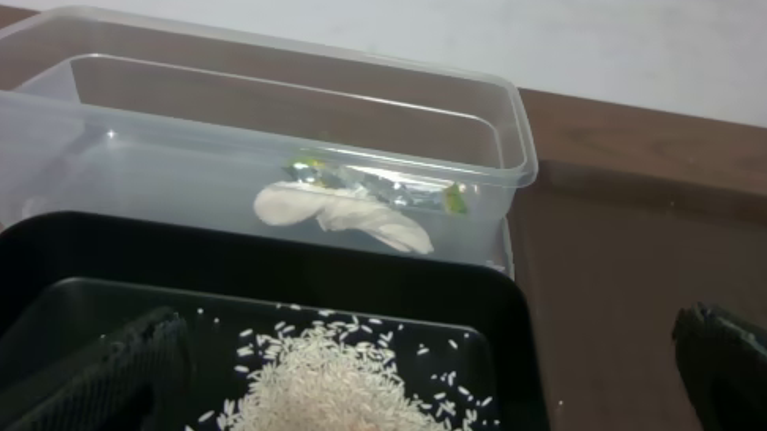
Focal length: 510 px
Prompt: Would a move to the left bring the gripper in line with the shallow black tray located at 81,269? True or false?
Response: true

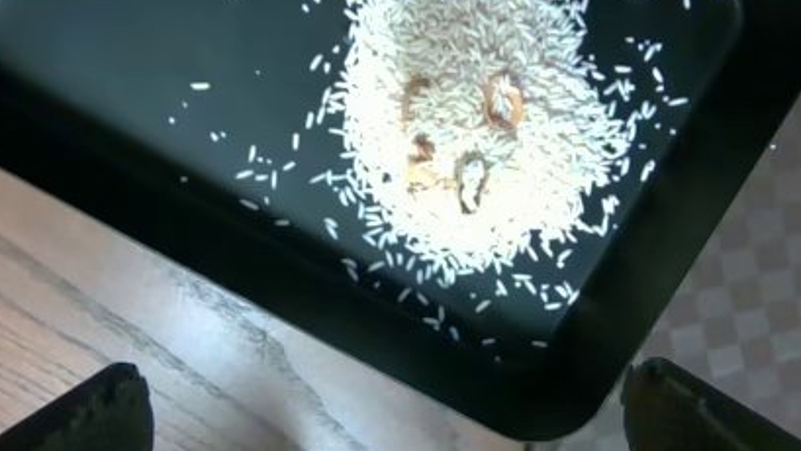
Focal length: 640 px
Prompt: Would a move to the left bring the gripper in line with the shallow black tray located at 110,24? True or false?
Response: true

